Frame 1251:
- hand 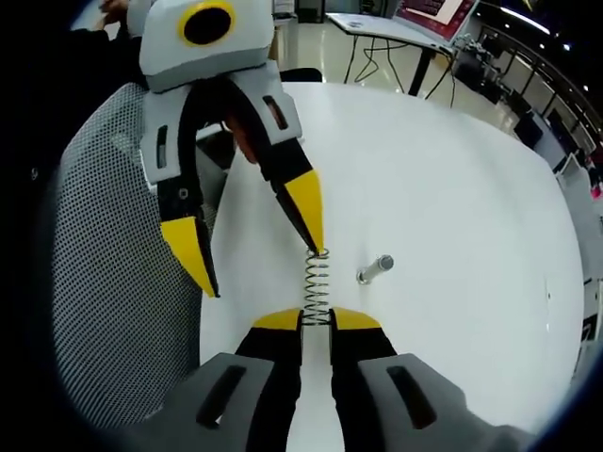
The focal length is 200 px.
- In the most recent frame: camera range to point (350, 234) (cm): 20.7
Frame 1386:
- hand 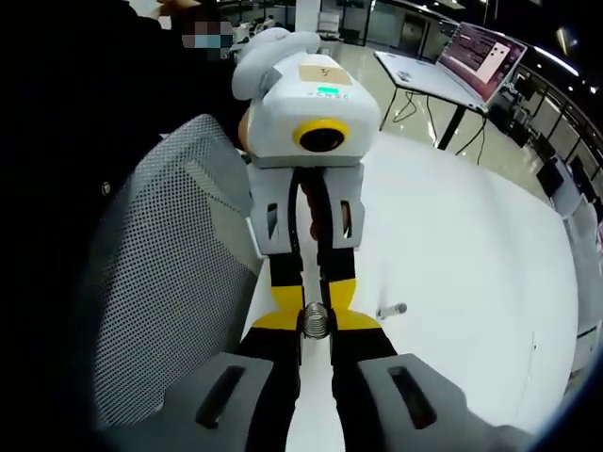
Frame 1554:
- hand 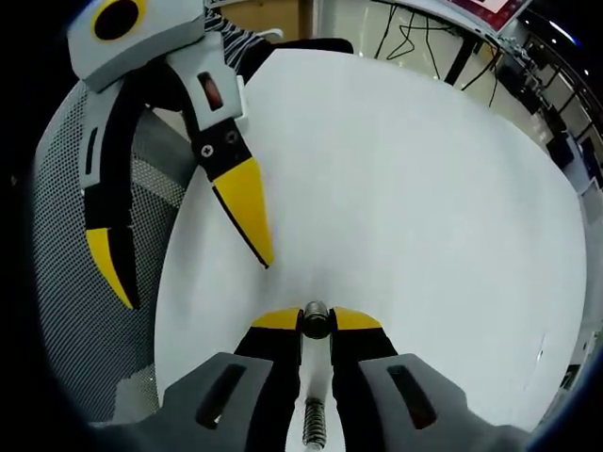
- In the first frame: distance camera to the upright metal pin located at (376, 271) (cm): 14.2
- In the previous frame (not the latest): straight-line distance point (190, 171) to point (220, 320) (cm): 18.2
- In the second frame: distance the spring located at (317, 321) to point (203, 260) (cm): 15.9
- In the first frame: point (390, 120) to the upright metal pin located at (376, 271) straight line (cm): 29.3
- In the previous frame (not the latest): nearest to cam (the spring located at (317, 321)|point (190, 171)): spring located at (317, 321)
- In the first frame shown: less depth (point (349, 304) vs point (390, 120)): point (349, 304)
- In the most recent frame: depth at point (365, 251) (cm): 15.8
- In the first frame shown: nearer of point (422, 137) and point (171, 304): point (171, 304)
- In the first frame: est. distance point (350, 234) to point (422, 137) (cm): 24.3
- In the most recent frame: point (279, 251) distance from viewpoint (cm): 15.9
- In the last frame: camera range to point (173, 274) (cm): 15.5
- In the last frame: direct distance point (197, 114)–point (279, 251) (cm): 11.8
